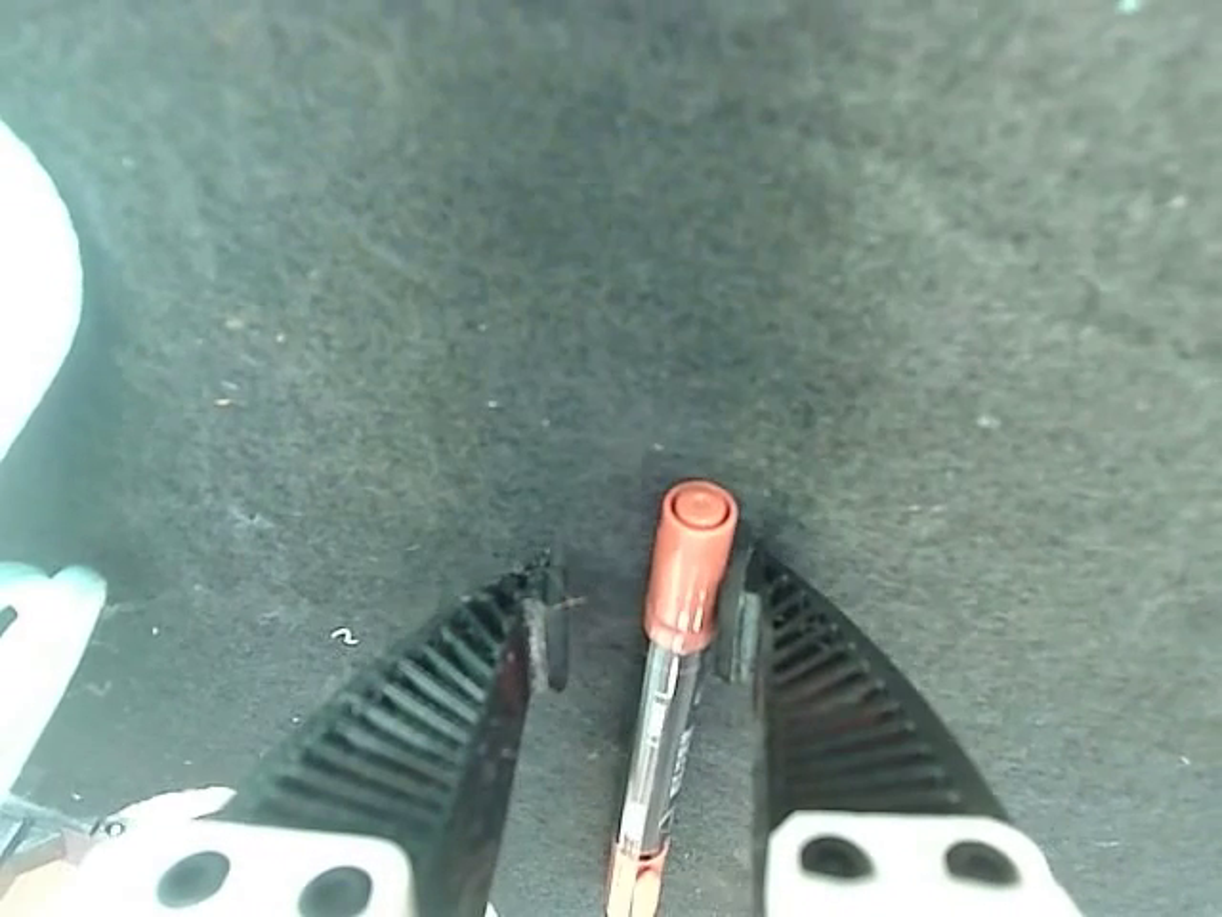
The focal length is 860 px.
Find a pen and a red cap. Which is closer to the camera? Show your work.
Pen: pixel (659, 717), depth ≈ 14.3 cm
Red cap: pixel (688, 554), depth ≈ 11.9 cm
Comparison: 11.9 < 14.3
Closer: red cap
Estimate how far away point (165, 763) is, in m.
0.202
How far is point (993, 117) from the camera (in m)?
0.082
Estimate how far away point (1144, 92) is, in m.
0.078
